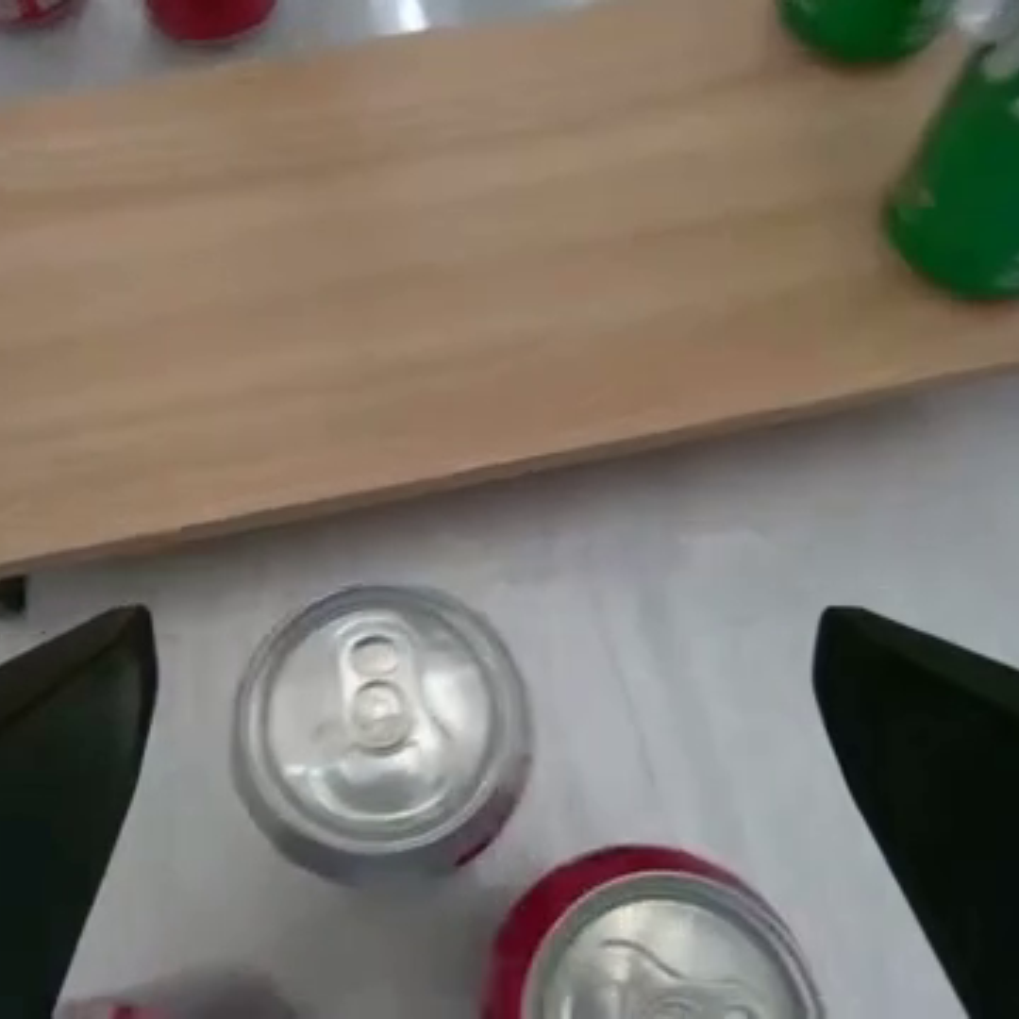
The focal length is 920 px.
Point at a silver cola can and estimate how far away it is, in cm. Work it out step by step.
Location: (386, 726)
Endpoints: (236, 734), (530, 734)
Size in pixels = 530 - 236 = 294 px
Actual size ≈ 6.0 cm
Distance = focal length * actual size / size in pixels = 920 * 6.0 / 294 = 18.8 cm
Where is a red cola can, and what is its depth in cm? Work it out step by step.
Location: (638, 935)
Endpoints: (499, 932), (788, 932)
Size in pixels = 788 - 499 = 289 px
Actual size ≈ 5.5 cm
Distance = focal length * actual size / size in pixels = 920 * 5.5 / 289 = 17.5 cm
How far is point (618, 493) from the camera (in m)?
0.333
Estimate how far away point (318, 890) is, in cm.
27.8
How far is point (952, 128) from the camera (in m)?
0.277
